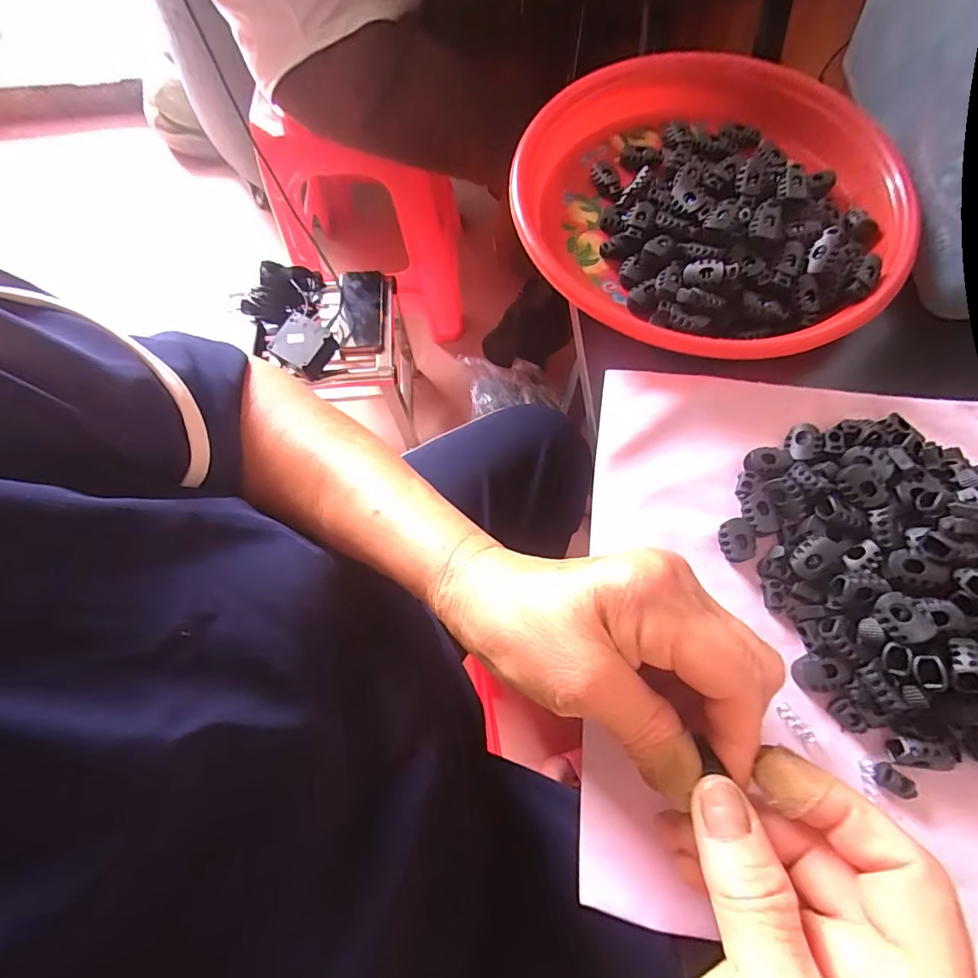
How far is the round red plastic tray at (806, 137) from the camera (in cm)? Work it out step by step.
Edge pixels: (510, 206), (919, 206)
Physical size ≈ 25.6 cm
Size in the image = 919 - 510 = 409 px
Focal length ≈ 490 px
Distance = focal length · physical size / size in the image = 490 · 25.6 / 409 = 30.7 cm
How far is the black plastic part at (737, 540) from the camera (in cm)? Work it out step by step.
Edge pixels: (737, 517), (737, 563)
Physical size ≈ 2.3 cm
Size in the image = 563 - 517 = 46 px
Distance = focal length · physical size / size in the image = 490 · 2.3 / 46 = 24.5 cm
